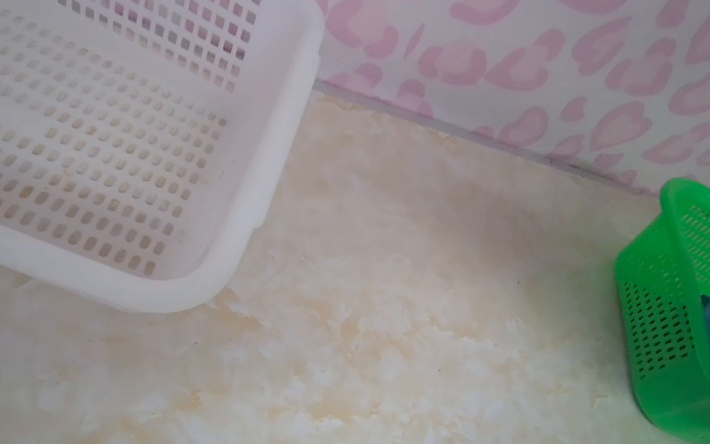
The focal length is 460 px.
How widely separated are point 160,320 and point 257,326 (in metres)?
0.063

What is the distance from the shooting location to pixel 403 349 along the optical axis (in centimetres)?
35.2

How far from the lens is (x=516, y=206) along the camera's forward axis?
51.3 centimetres

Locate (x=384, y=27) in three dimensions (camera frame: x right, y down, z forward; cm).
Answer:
(2.8, -17.6, 47.1)

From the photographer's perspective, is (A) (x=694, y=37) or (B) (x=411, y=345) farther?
(A) (x=694, y=37)

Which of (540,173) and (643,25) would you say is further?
(540,173)

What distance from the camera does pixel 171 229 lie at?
1.042 ft

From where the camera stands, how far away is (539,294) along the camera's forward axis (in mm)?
454

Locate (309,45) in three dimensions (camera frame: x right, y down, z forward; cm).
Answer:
(-3.2, -11.0, 32.2)

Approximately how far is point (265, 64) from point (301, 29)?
0.045 meters

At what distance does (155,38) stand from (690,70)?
0.559 m

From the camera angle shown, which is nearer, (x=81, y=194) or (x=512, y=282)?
(x=81, y=194)

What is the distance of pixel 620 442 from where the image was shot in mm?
399

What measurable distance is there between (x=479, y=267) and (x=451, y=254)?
3.2 cm

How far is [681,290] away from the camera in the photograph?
1.342 feet

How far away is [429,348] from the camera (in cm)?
36.4

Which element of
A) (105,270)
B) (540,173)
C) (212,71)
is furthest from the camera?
(540,173)

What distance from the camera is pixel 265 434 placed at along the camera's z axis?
0.904 ft

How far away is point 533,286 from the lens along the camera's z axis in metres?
0.457

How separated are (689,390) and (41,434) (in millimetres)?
471

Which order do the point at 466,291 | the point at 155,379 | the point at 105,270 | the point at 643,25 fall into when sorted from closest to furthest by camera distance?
the point at 105,270, the point at 155,379, the point at 466,291, the point at 643,25

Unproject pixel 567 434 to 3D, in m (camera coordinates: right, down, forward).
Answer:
(0.181, 0.171, 0.378)

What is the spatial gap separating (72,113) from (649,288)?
52.4 centimetres
